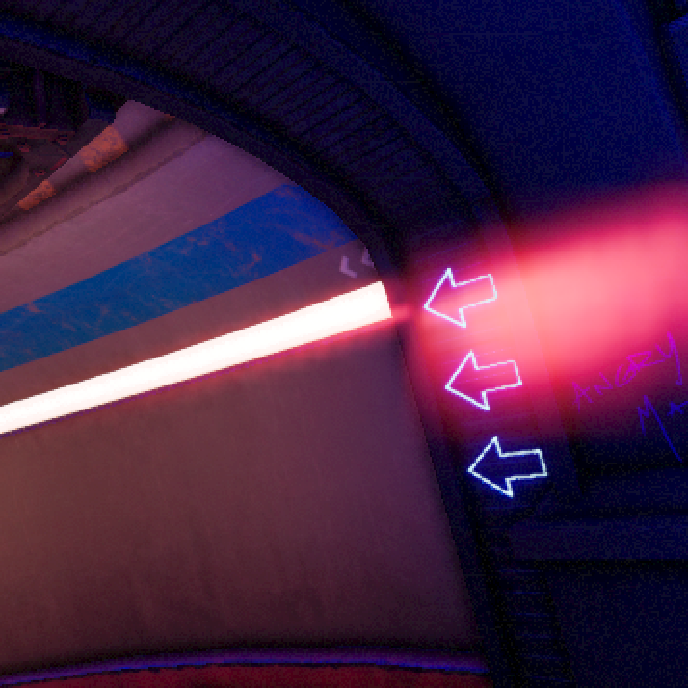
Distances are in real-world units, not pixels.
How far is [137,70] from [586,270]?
638cm

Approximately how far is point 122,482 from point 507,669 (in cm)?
1049

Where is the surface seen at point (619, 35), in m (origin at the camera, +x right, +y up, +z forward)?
(3.29, 3.68, 6.82)

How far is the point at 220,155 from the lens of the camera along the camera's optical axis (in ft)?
32.0

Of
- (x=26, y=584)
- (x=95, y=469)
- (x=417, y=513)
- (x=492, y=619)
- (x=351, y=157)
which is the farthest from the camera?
(x=26, y=584)

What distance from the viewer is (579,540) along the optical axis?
27.9ft

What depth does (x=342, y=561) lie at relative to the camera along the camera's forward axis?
523 inches

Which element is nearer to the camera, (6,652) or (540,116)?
(540,116)

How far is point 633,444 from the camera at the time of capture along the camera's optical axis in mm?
8459

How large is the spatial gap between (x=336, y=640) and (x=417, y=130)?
35.4 feet

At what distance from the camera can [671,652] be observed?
26.8 feet

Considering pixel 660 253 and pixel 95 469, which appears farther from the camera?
pixel 95 469

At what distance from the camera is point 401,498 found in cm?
1208

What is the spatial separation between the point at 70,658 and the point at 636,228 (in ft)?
58.4

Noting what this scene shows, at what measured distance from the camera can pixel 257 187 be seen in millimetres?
10574

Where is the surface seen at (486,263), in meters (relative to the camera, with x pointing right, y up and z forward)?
(2.29, 1.30, 9.47)

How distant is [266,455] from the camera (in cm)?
1404

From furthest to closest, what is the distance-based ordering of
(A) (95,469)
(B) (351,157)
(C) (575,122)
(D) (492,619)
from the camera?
(A) (95,469), (D) (492,619), (B) (351,157), (C) (575,122)

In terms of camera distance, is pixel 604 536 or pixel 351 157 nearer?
pixel 604 536

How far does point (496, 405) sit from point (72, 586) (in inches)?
526

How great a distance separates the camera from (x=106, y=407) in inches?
644

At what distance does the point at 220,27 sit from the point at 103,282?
8152 mm

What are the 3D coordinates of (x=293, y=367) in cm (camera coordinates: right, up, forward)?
(-96, -45, 1324)
